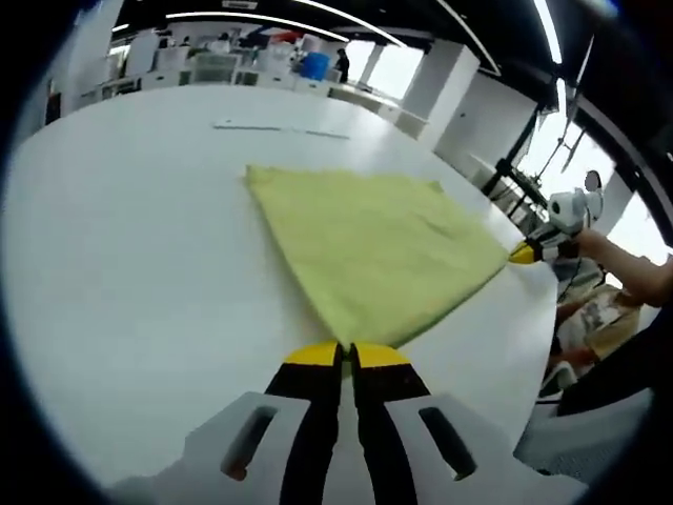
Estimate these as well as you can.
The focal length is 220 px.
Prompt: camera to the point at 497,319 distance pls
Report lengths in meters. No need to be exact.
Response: 0.21 meters

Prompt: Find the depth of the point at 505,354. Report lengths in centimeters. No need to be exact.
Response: 17 centimeters

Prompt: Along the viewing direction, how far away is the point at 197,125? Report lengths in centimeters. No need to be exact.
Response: 29 centimeters

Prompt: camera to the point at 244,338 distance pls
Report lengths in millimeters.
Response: 114 millimeters

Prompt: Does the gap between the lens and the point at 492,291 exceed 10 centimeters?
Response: Yes

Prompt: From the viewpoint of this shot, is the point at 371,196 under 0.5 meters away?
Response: Yes

